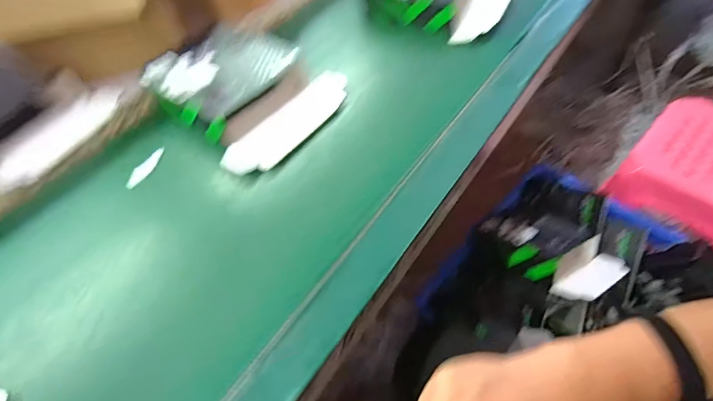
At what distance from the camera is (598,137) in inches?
61.39

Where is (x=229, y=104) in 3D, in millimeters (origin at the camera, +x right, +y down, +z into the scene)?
(-171, -131, 591)

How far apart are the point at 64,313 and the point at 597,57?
1670 millimetres

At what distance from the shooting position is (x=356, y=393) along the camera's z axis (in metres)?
1.081

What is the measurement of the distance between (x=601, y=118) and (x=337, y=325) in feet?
4.974

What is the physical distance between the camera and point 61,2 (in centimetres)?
61.3

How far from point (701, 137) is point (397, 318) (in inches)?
33.11

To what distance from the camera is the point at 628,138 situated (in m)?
1.457

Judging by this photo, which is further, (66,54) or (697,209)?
(697,209)

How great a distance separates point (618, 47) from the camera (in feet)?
4.514

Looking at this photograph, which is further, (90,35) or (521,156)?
(521,156)

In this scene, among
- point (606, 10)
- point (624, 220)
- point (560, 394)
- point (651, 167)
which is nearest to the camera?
point (560, 394)

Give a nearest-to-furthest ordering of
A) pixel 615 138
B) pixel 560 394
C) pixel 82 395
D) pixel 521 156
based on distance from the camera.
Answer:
pixel 560 394 < pixel 82 395 < pixel 615 138 < pixel 521 156

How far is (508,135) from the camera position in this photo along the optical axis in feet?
5.880

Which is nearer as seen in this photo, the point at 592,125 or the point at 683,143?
the point at 683,143

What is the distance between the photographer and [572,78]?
1568 millimetres

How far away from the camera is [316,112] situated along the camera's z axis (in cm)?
61.0

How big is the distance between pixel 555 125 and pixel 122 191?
1.614 meters

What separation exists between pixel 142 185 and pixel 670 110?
1.088 m

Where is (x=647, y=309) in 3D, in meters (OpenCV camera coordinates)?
(0.608, 0.227, 0.824)

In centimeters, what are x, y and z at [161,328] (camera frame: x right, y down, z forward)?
(-25.0, 16.6, 56.8)

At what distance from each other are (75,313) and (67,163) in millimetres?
228

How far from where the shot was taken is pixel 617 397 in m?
0.264
